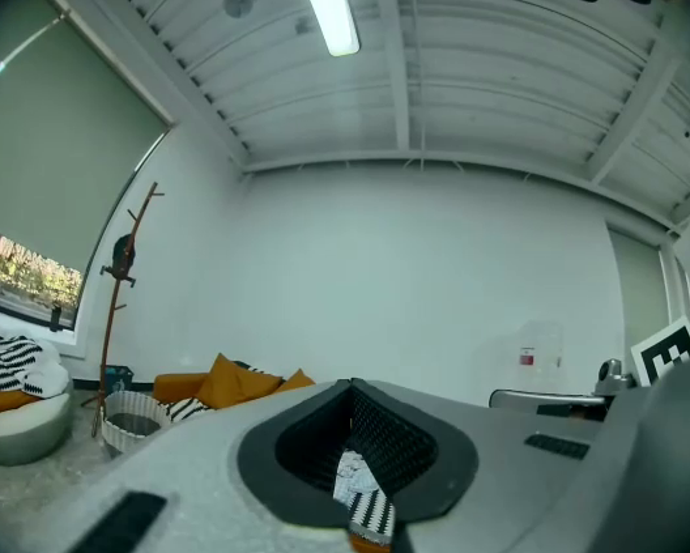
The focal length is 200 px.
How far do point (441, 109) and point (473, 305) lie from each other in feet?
4.96

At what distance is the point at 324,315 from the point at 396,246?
73.4 cm

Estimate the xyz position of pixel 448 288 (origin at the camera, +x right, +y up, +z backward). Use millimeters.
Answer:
(701, -77, -1245)

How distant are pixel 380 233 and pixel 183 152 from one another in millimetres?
2050

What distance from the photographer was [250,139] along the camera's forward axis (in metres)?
1.86

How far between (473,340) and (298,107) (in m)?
2.32

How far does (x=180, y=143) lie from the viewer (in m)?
1.37

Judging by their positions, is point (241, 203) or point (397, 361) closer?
point (397, 361)

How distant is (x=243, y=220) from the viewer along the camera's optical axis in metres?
1.96

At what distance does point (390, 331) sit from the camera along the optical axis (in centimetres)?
124.5

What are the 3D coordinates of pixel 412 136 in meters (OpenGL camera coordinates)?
(0.591, 1.237, -1.494)

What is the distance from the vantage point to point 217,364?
1174 millimetres

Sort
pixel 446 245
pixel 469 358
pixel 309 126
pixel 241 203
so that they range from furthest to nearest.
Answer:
pixel 241 203 > pixel 309 126 > pixel 446 245 > pixel 469 358

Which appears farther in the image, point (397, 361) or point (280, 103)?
point (280, 103)

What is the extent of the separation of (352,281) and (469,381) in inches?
40.35

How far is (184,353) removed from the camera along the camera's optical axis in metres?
1.57

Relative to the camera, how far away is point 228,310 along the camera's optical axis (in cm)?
160.8

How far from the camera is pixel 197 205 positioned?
170.6cm

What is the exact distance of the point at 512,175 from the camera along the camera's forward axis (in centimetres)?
140.2

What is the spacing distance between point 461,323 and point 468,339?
108mm

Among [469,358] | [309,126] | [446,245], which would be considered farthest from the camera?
[309,126]

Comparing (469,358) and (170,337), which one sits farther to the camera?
(170,337)

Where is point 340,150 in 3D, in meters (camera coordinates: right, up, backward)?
(-0.043, 1.217, -1.736)
